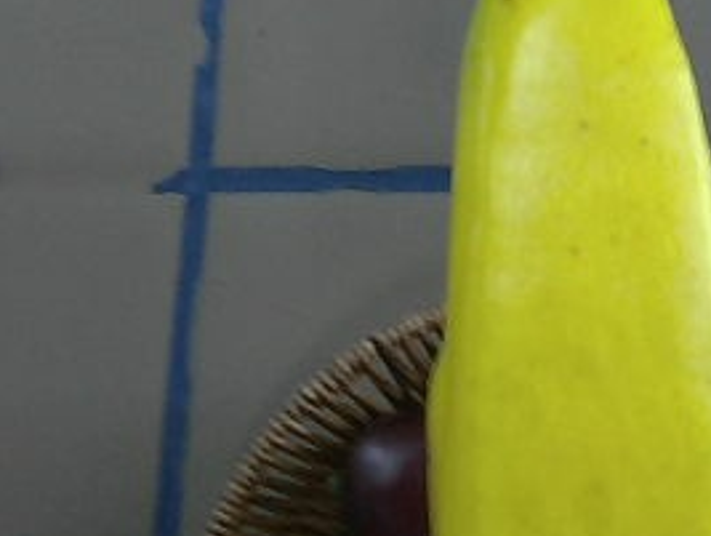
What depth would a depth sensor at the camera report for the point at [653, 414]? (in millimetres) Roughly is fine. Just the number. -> 116
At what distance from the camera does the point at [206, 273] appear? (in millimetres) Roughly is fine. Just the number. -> 460
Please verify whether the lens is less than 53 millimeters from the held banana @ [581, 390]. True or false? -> False
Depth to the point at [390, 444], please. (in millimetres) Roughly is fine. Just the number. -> 380
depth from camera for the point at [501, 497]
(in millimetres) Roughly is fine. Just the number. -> 119
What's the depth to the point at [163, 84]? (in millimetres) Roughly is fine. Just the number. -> 476
